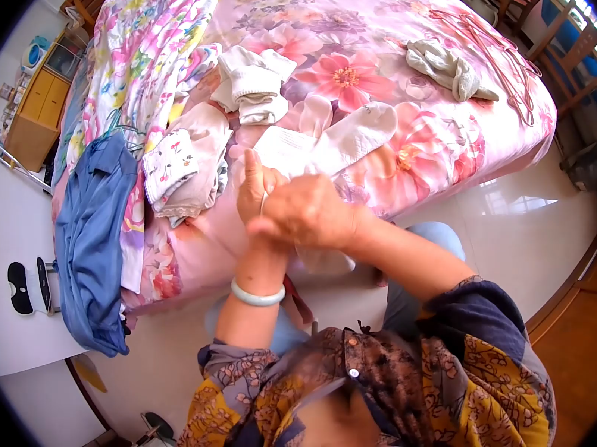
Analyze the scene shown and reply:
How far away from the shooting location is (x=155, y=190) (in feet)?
1.029

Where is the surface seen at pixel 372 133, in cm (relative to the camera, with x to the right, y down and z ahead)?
(11.1, -13.6, 31.6)

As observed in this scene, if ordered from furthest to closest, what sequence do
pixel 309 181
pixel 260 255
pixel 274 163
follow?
pixel 274 163 → pixel 260 255 → pixel 309 181

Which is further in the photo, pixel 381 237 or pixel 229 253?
pixel 229 253

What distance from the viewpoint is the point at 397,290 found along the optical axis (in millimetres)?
377

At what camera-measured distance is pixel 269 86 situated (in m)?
0.348

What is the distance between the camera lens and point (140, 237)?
0.376 meters

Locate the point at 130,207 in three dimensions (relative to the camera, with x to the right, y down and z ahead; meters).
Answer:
(-0.336, -0.029, 0.366)

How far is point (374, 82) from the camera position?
34.7 cm

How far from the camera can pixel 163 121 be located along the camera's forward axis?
0.387 m

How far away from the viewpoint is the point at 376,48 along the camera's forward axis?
0.352 m

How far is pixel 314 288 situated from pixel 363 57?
0.747 m

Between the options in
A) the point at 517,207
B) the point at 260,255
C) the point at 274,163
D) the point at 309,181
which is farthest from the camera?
the point at 517,207

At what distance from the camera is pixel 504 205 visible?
181.9 centimetres

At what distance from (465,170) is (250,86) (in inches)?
15.67

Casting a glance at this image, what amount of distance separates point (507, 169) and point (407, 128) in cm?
56.9

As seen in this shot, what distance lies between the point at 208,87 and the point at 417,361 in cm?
61.2

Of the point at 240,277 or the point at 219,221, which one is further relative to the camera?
the point at 219,221

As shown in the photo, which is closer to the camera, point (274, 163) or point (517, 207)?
point (274, 163)

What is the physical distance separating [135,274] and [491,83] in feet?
2.814

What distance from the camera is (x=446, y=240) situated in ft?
1.028

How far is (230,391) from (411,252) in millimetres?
277

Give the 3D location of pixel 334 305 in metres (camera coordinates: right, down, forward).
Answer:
(0.137, 0.314, 0.826)
